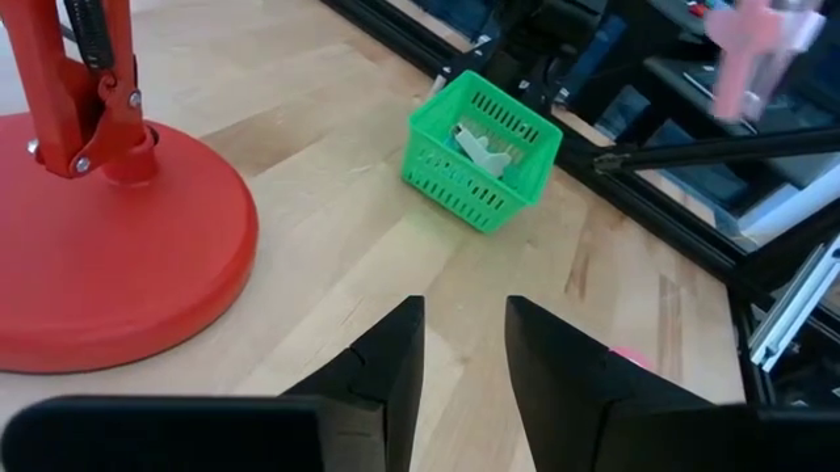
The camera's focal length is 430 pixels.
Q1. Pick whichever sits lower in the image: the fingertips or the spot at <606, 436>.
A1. the spot at <606, 436>

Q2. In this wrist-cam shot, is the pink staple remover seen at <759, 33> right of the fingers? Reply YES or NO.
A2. YES

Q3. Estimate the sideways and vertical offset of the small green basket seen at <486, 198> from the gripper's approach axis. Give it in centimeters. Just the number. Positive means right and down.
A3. 3.8, 2.7

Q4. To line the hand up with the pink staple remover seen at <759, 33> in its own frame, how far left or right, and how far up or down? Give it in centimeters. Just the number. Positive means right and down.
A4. 14.8, -7.9

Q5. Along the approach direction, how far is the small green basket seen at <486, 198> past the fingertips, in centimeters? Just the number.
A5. 22.7

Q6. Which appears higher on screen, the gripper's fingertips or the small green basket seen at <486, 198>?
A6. the small green basket seen at <486, 198>

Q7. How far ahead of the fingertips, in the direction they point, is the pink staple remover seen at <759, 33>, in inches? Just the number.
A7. 4.9

